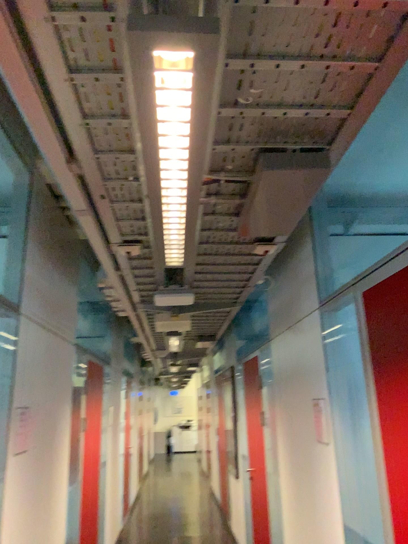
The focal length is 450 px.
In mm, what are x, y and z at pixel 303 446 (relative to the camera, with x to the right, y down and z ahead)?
(598, 1068, 2693)

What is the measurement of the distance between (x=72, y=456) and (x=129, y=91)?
2.92 metres

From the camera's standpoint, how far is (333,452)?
7.05 feet

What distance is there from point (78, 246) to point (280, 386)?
5.94ft

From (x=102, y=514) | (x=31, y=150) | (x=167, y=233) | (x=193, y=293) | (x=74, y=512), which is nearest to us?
(x=167, y=233)

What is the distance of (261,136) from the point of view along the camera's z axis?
1.14 m

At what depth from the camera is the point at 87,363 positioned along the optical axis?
3791 millimetres

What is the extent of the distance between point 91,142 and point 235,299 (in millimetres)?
1940

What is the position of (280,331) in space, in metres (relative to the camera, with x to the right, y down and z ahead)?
(0.56, 0.47, 3.26)

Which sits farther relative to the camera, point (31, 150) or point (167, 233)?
point (31, 150)

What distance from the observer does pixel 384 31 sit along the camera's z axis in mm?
839

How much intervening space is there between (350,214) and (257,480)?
2.92m

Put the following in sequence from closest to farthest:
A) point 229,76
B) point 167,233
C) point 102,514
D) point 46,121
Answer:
point 229,76 < point 46,121 < point 167,233 < point 102,514

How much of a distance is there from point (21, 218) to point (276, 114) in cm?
229

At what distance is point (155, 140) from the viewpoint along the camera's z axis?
1.03m

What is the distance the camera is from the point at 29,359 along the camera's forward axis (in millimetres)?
2293

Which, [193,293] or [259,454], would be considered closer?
[193,293]

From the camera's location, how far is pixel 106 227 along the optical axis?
1.72m

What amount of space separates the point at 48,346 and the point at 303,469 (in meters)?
1.66

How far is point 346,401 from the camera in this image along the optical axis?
7.02 ft

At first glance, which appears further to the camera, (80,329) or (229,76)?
(80,329)

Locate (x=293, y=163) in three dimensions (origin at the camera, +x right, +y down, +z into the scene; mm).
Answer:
(234, -266, 1177)

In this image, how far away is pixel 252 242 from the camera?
6.30ft
